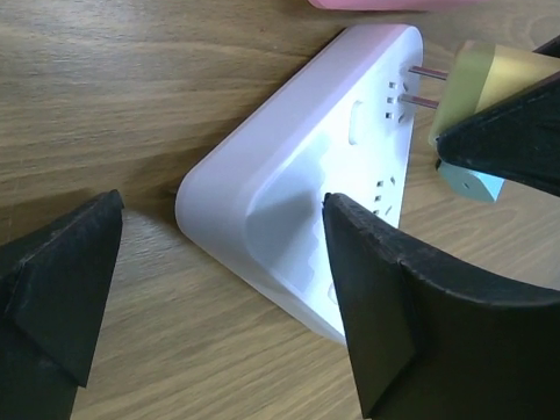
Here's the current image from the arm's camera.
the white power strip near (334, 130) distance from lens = 15.8cm.
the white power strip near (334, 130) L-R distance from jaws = 3.8cm right.
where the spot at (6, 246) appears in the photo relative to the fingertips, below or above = Below.
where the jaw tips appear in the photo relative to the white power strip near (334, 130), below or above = Below.
